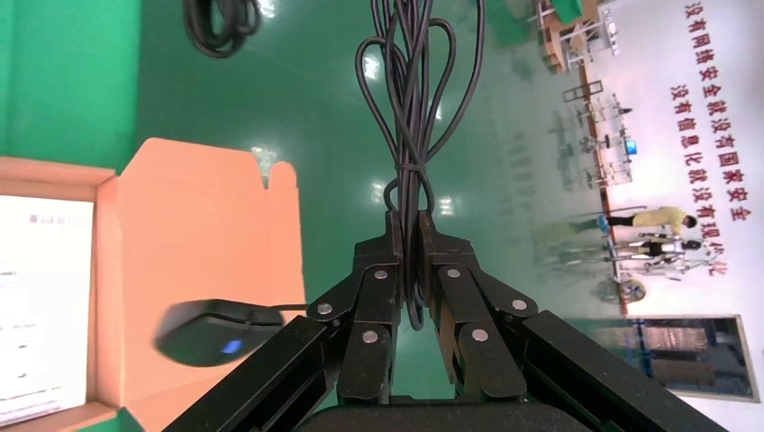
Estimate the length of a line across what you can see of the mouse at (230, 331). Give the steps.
Physical size ≈ 7.2 cm
Edge pixels: (230, 301), (230, 362)
Size in pixels = 362 - 301 = 61 px
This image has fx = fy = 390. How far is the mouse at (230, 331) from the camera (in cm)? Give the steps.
Depth = focal length × physical size / size in pixels = 390 × 7.2 / 61 = 46.0 cm
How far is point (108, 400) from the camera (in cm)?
38.9
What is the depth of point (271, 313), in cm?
52.5
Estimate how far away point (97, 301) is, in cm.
41.2
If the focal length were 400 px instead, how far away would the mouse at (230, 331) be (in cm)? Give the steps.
Depth = focal length × physical size / size in pixels = 400 × 7.2 / 61 = 47.2 cm
